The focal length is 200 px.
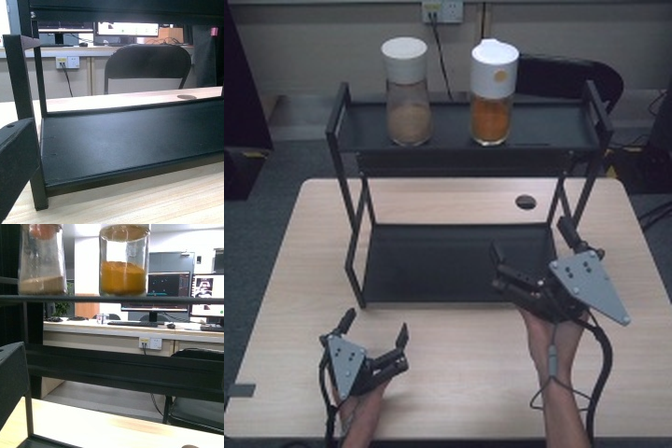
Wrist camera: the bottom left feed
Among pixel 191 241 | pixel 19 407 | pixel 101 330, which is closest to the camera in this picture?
pixel 19 407

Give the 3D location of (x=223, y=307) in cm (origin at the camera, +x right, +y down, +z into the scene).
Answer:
(89.3, -22.9, 164.7)

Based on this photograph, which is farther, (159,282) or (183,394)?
(159,282)

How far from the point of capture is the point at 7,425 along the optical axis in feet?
1.61

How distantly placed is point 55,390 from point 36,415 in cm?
167.6

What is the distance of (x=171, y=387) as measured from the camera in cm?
31.0

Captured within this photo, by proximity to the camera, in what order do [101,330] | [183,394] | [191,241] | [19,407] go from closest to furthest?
[183,394], [19,407], [101,330], [191,241]

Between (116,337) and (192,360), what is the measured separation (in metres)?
1.35

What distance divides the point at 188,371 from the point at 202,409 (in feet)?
3.21

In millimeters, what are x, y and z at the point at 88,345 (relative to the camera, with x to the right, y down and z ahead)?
(-204, 83, 1729)

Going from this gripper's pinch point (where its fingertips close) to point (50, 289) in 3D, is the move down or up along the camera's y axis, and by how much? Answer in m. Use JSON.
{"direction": "up", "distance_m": 0.067}

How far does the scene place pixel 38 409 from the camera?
0.57 meters

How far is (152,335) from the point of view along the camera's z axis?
1.54 m

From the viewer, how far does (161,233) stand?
3.33 meters

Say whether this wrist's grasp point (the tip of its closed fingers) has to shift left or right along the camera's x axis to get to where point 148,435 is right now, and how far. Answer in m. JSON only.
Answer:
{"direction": "right", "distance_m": 0.077}

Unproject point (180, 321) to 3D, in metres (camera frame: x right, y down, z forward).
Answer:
(0.646, -0.137, 1.937)

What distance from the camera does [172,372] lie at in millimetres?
305

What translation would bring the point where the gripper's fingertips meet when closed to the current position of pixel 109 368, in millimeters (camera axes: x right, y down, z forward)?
(-10, 46, 222)

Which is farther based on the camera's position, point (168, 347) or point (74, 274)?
point (74, 274)

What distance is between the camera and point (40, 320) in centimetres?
148.3

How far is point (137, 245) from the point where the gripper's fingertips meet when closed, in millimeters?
153

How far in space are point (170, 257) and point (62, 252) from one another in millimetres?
3362

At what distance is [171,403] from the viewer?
3.867 ft

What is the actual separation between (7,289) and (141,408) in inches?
58.50

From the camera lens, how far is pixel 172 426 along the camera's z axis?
50.0cm

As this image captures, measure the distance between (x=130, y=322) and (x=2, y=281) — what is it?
5.091 ft

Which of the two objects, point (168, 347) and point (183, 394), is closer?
point (183, 394)
